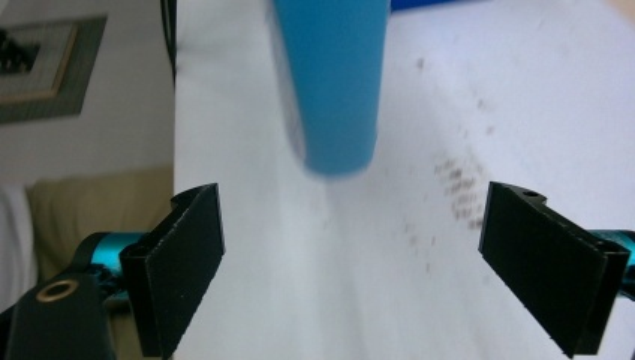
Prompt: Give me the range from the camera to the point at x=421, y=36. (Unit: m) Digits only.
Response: 0.367

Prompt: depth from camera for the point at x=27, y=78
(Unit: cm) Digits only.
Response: 127.3

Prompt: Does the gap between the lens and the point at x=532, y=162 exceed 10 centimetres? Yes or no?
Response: yes

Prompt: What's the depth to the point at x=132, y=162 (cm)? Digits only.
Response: 109.6

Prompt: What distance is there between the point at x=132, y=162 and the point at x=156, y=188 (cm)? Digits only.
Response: 78.2

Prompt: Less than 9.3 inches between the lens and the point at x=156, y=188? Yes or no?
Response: no

